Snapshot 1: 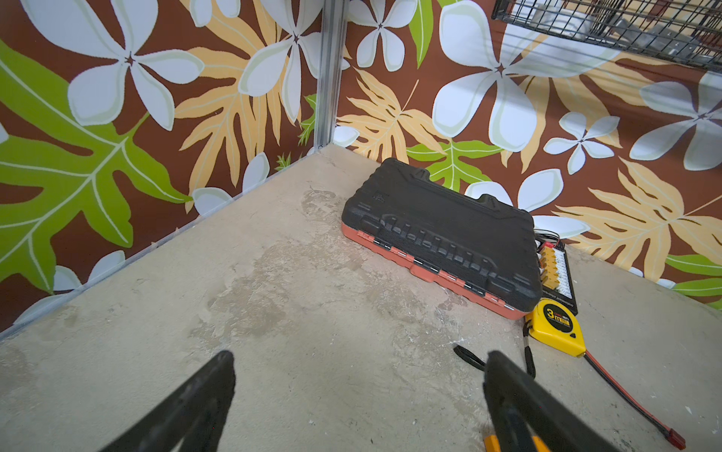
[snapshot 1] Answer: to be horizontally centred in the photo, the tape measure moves left.
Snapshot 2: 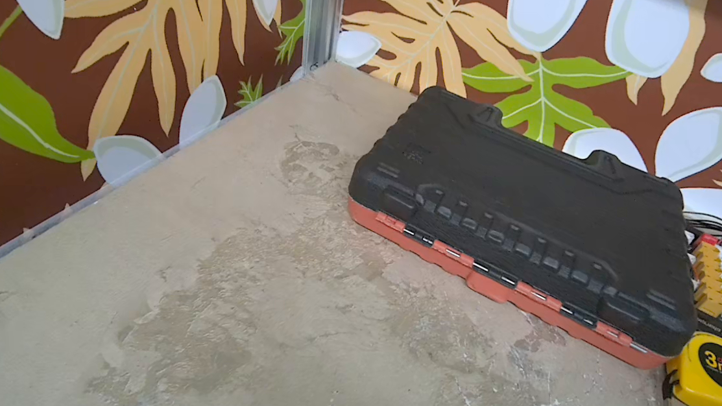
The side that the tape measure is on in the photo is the right.
